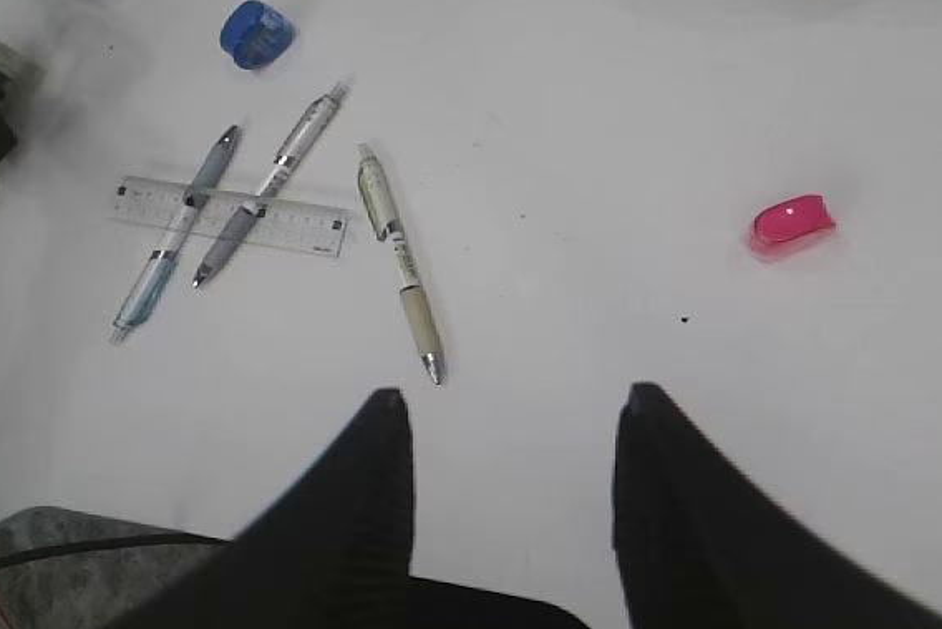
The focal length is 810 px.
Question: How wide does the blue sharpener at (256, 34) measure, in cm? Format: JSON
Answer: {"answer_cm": 3.9}

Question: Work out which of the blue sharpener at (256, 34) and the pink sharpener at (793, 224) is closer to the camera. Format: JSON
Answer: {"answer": "pink sharpener"}

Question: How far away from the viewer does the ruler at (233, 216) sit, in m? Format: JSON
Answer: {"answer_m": 0.486}

